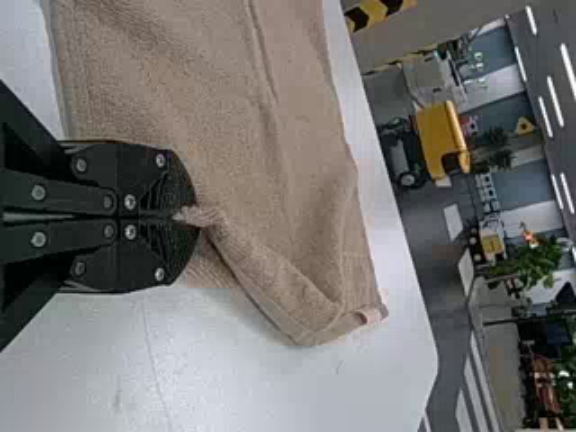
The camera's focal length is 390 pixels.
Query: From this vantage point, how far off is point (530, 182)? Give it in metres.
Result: Approximately 13.144 metres.
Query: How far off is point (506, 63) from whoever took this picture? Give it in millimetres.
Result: Depth: 12044 millimetres.
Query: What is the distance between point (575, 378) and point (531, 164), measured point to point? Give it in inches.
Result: I'd say 279.0 inches.
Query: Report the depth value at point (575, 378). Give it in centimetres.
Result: It's 1012.3 centimetres away.
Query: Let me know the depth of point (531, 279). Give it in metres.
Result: That's 7.523 metres.
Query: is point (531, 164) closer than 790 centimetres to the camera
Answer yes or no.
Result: No
